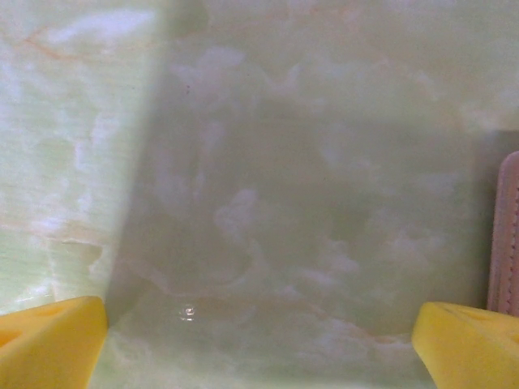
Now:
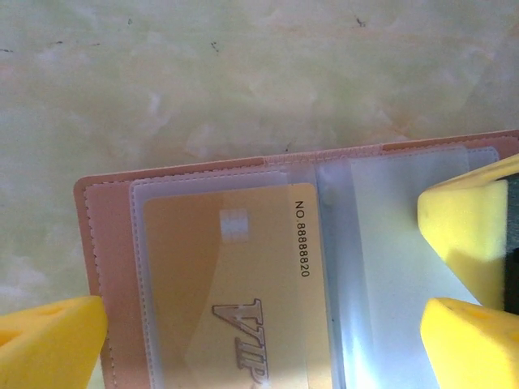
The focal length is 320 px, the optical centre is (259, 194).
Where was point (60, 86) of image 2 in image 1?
[412, 35]
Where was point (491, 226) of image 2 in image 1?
out of view
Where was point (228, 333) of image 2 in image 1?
out of view
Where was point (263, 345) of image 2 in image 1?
out of view
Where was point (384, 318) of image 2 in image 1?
out of view
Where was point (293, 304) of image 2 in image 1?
out of view
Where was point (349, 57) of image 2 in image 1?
out of view
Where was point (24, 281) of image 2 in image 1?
[336, 267]
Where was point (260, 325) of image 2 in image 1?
out of view
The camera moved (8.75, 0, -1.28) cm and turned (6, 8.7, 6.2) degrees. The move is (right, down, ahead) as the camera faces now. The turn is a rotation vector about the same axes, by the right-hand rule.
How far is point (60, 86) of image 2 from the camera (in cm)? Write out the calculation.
Same point in image 1: (412, 35)
Lens distortion: small
With the camera's turn undone = (412, 35) rotated by (-6, -8.7, -6.2) degrees = (336, 70)
Disparity in x = 336 − 60 = 276 px
Pixels from centre = 336 − 259 = 77 px
Depth = (focal length × move right − pixels from centre × move ahead) ÷ disparity = (320 × 8.75 − 77 × (-1.28)) ÷ 276 = (2800 − (-98.56)) ÷ 276 = 2898.56 ÷ 276 = 10.5 cm
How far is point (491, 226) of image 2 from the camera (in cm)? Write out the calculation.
Same point in image 1: out of view, so can't triangulate
Depth by eye ≈ 7.6 cm
